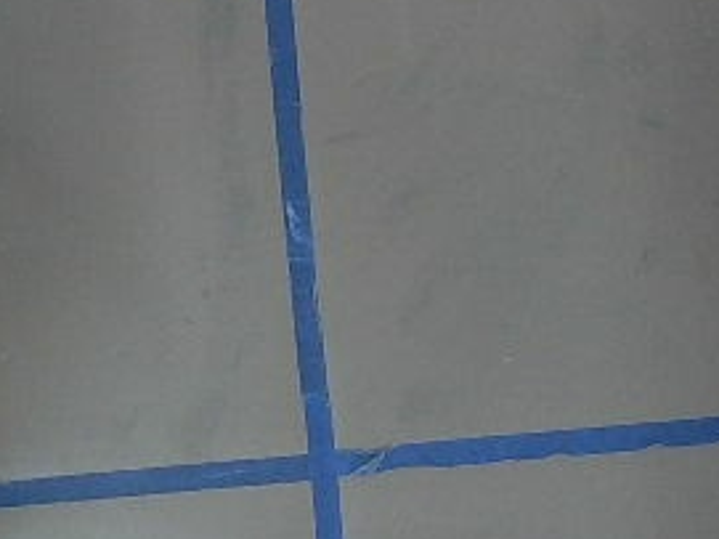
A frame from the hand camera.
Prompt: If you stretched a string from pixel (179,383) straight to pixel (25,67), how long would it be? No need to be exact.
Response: around 5 inches

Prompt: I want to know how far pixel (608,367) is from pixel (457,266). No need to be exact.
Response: around 3 inches

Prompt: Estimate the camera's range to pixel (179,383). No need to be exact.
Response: around 18 inches

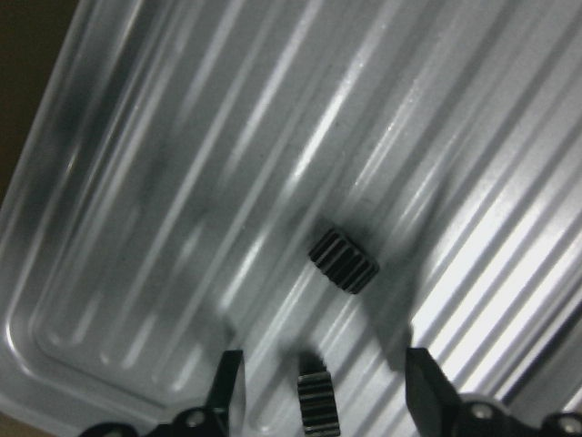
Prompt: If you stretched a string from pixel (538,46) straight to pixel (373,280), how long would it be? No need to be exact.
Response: around 4 inches

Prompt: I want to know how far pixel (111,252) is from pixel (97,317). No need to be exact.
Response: around 1 inch

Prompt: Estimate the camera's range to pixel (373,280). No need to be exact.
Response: around 6 inches

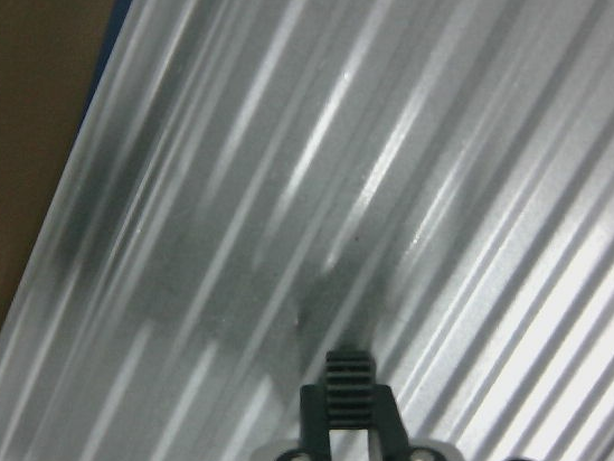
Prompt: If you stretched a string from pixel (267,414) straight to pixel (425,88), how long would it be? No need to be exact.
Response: around 4 inches

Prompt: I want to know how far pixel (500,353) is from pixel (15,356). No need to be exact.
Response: around 6 inches

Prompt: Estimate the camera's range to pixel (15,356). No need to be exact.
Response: around 6 inches

